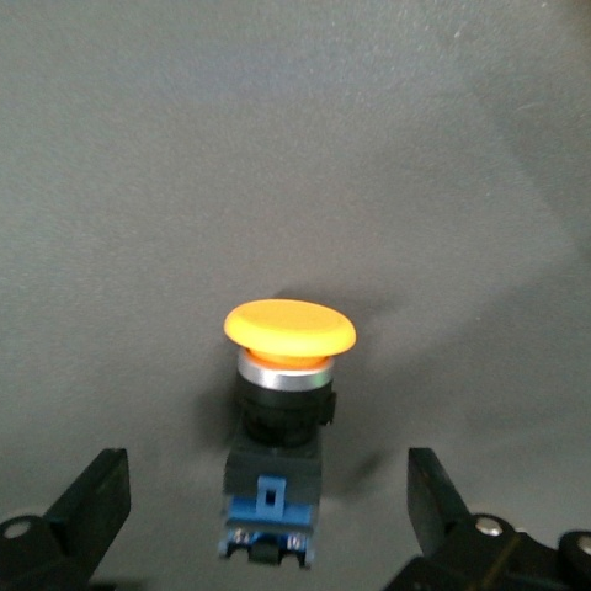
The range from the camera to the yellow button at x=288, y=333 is 5.3 inches.
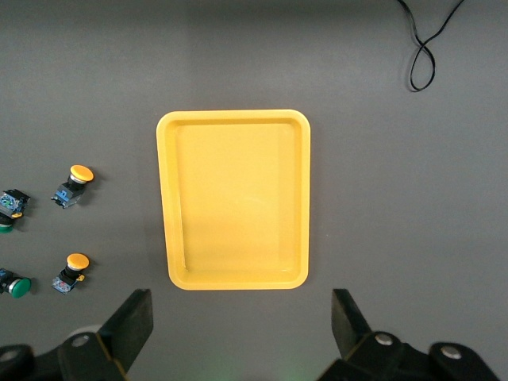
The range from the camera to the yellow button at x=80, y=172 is 21.5 inches.
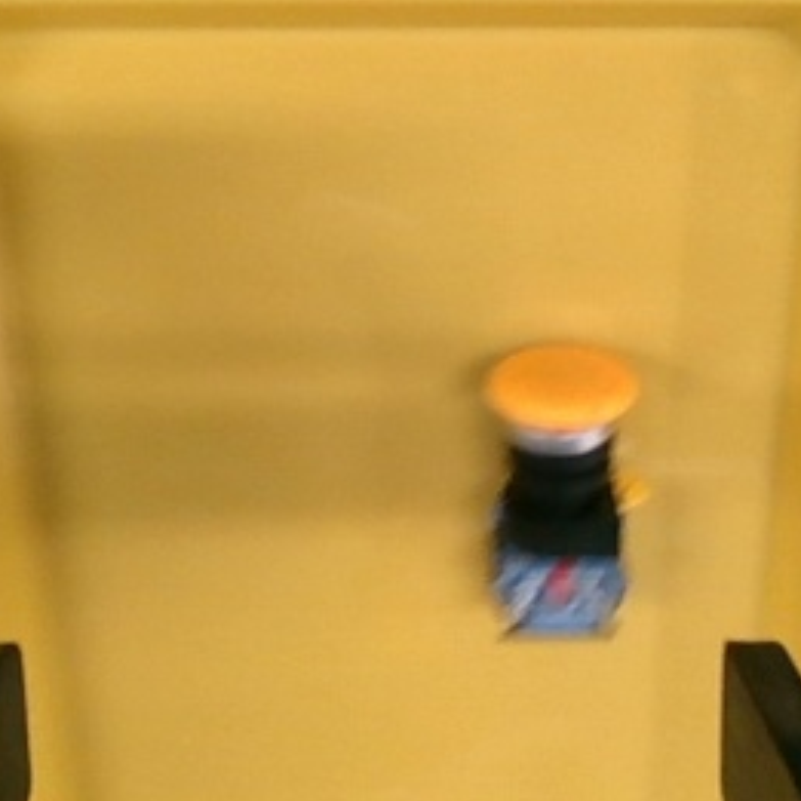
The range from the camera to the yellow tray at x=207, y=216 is 12.5 inches.
